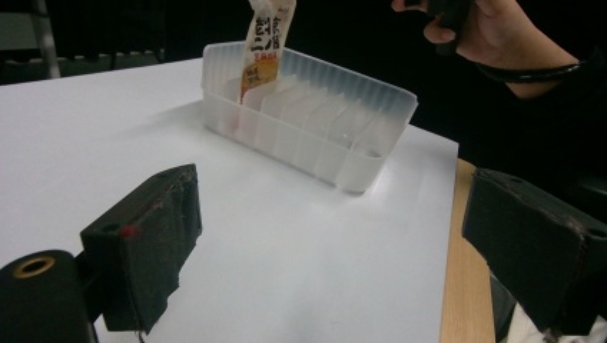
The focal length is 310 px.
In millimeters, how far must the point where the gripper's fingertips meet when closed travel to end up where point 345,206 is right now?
204

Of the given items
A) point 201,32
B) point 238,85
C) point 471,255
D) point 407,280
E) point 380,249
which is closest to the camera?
point 407,280

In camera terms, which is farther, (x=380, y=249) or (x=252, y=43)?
(x=252, y=43)

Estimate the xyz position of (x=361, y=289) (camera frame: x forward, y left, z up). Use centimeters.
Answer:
(23.0, -4.3, -8.8)

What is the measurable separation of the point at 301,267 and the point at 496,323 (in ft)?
0.572

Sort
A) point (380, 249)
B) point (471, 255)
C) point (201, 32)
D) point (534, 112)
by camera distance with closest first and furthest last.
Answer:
point (380, 249), point (471, 255), point (534, 112), point (201, 32)

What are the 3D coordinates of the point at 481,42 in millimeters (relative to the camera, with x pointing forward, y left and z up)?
(353, -204, 149)

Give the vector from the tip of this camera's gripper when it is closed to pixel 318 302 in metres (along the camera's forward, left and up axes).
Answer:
(0.099, -0.001, -0.082)

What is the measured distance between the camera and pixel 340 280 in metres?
0.232

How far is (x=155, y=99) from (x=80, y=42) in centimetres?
212.2

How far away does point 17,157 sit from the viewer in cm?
25.9

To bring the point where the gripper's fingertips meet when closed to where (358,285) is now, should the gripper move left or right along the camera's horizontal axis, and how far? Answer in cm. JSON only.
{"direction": "right", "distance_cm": 3.2}

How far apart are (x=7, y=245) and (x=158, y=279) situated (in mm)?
196

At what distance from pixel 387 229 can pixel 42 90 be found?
0.420 metres

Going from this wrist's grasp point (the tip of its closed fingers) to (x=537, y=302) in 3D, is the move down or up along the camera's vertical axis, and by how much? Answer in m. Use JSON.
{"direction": "down", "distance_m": 0.022}

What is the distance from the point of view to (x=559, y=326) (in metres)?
0.065

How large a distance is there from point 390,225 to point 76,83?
0.420m

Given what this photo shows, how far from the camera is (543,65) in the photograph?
35.1cm

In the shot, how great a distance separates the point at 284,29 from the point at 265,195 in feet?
0.669

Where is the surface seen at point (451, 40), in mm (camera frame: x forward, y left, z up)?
(355, -170, 151)

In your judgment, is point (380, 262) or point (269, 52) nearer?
point (380, 262)

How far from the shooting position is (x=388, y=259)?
0.866 ft

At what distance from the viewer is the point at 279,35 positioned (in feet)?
1.202

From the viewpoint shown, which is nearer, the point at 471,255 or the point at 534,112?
the point at 471,255

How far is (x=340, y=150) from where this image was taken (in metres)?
0.306

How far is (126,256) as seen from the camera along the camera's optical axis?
60 mm

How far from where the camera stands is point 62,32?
188.0 centimetres
